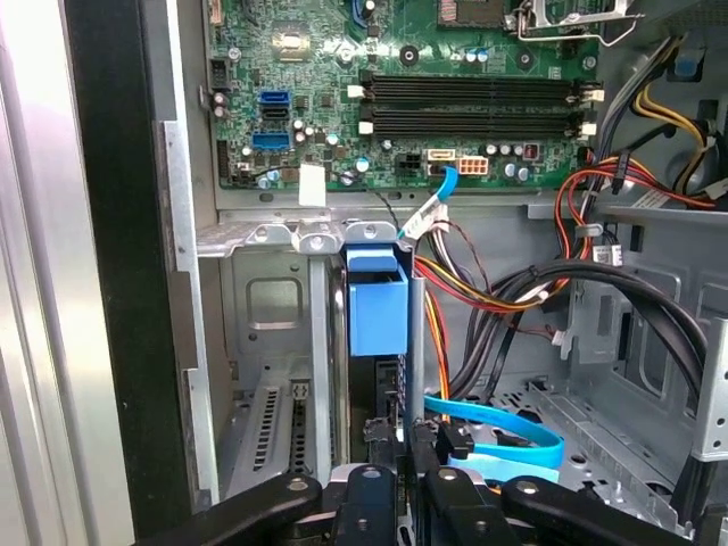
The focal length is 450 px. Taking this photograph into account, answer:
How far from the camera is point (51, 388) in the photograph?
31.5 centimetres

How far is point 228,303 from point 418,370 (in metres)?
0.18

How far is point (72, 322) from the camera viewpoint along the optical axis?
308mm

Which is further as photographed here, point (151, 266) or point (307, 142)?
point (307, 142)

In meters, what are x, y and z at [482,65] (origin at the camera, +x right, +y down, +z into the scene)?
(0.077, -0.137, 0.287)

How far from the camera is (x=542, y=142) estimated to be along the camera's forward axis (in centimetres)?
30.2

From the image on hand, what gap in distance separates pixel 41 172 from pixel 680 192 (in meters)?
0.42

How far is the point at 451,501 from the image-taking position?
9.8 cm

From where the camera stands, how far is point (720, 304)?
0.21 m

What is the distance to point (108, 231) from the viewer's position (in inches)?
5.12

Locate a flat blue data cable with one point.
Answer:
(521, 424)

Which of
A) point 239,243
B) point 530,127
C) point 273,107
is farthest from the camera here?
point 530,127

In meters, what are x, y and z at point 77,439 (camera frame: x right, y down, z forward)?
(-0.208, 0.117, 0.324)

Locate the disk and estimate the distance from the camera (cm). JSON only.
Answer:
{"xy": [377, 309], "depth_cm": 16.2}

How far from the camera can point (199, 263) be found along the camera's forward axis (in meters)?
0.14

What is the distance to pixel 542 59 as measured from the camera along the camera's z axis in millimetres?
291

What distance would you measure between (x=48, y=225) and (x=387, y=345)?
259 millimetres

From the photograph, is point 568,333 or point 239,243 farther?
point 568,333

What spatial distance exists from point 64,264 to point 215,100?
0.15m
